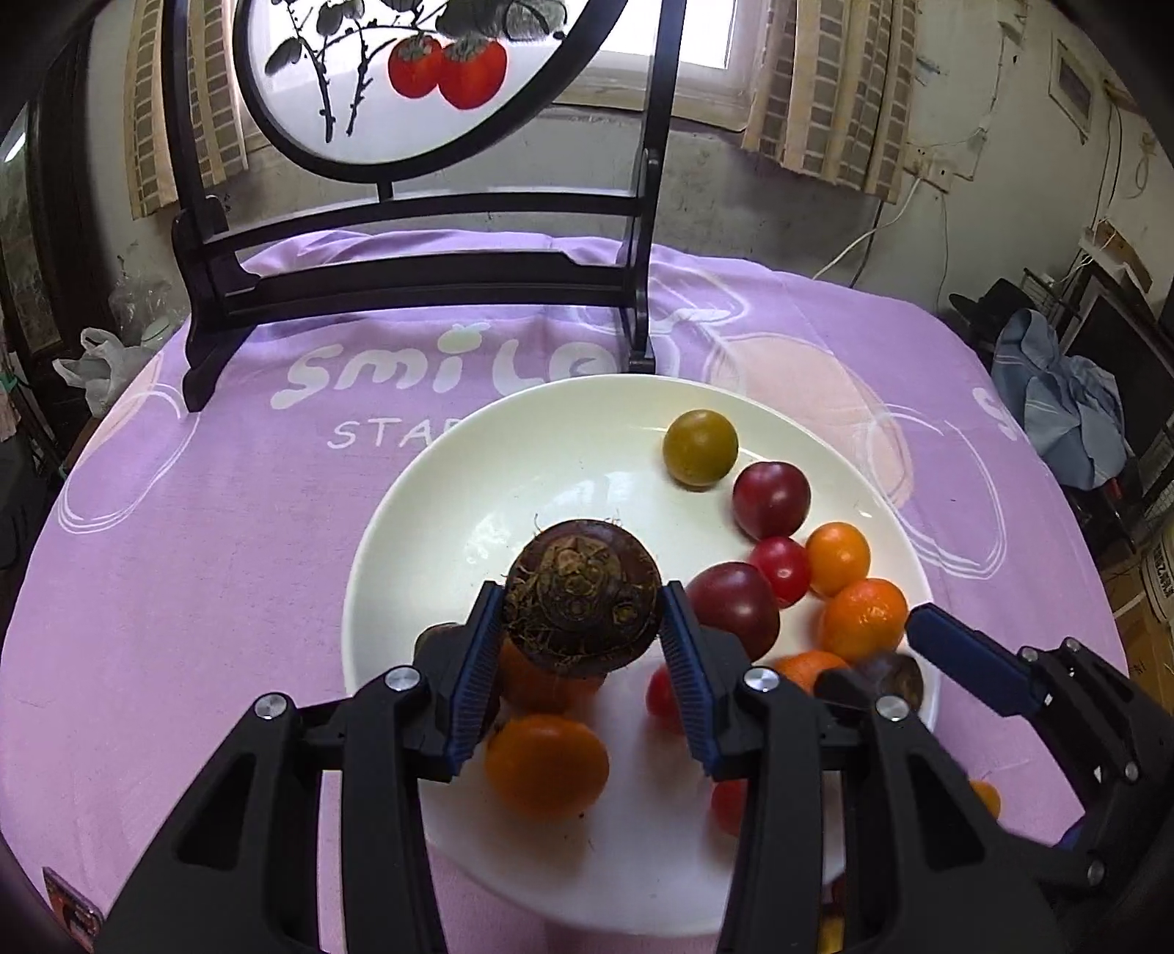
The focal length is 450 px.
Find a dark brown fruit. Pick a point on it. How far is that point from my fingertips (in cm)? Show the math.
Where the fingertips would meet: pixel (579, 600), depth ≈ 13.1 cm
Dark brown fruit: pixel (580, 614), depth ≈ 10.6 cm
Forward = object depth - fingertip depth = 10.6 - 13.1 = -2.5 cm
Right of the fingertips ≈ 0.0 cm
Down from the fingertips ≈ -0.3 cm
Straight-line distance = √(forward² + right² + down²) = √((-2.5)² + 0.0² + (-0.3)²) = 2.5 cm
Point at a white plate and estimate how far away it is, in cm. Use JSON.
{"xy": [548, 455], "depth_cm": 22.8}
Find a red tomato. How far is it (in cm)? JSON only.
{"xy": [780, 558], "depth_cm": 17.7}
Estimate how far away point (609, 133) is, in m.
0.675
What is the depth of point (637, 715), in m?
0.158
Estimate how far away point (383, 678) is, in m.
0.077
